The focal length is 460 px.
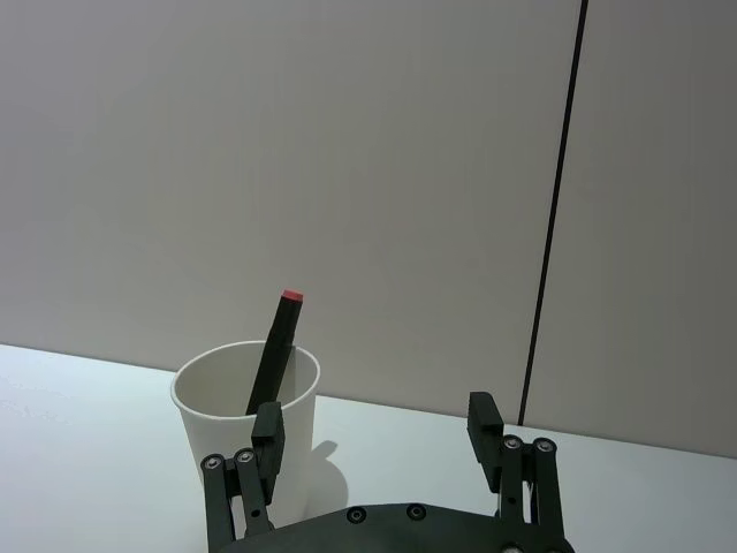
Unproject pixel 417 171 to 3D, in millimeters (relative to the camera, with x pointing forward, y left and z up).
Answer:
(351, -40, 82)

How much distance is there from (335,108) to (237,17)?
0.332 ft

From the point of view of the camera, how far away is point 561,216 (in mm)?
337

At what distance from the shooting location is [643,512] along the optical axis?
0.32 meters

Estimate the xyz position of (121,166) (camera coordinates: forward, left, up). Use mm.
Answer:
(413, 225, 101)

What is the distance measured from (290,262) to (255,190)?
6.9 cm

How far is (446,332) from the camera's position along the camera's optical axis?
1.290ft

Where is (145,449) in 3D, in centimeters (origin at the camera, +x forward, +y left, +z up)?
(38.5, 18.9, -14.8)

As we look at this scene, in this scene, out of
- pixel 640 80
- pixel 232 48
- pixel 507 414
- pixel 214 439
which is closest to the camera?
pixel 214 439

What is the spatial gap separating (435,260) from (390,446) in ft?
0.52

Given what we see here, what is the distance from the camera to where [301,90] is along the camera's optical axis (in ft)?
1.15

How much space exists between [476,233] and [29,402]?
1.454 feet

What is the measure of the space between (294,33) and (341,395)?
0.32 metres

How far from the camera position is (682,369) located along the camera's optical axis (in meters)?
0.35

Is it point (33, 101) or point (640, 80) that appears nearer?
point (640, 80)

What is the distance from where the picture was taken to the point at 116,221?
1.430ft

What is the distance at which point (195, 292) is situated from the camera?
444 mm

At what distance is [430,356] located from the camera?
0.41 m

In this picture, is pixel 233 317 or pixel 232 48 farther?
pixel 233 317

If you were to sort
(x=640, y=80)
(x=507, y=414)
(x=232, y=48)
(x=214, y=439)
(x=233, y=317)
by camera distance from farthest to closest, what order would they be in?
(x=233, y=317)
(x=507, y=414)
(x=232, y=48)
(x=640, y=80)
(x=214, y=439)

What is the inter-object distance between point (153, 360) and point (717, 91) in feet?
1.76

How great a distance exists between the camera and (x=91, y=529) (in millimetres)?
321

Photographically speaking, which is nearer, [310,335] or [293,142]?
[293,142]
